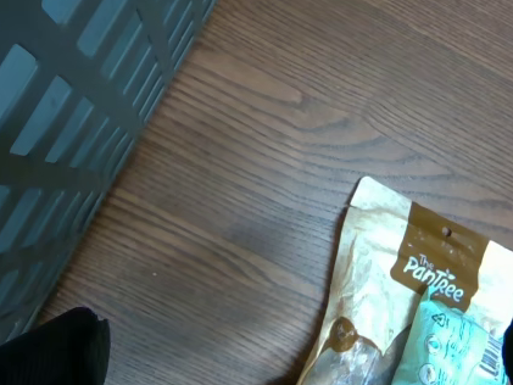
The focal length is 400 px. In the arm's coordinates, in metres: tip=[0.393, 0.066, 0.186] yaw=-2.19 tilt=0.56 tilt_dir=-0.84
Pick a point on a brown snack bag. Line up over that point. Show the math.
Brown snack bag: pixel (408, 252)
Spot straight below the gripper: (255, 262)
Error right in the picture ≈ 0.107 m
Error up in the picture ≈ 0.009 m
Picture right, in the arm's axes = (cos(yaw), sin(yaw)) = (cos(-2.19), sin(-2.19)) = (-0.580, -0.814)
Picture up, in the arm's axes = (-sin(yaw), cos(yaw)) = (0.814, -0.580)
Move = error right * picture right + error up * picture up = 0.107 * (-0.580, -0.814) + 0.009 * (0.814, -0.580) = (-0.055, -0.092) m
Target = tip + move = (0.393, 0.066) + (-0.055, -0.092) = (0.338, -0.026) m
Length of the move = sqrt((-0.055)^2 + (-0.092)^2) = 0.107 m
Already lined up (within 0.02 m)? 0.107 >= 0.02, so no
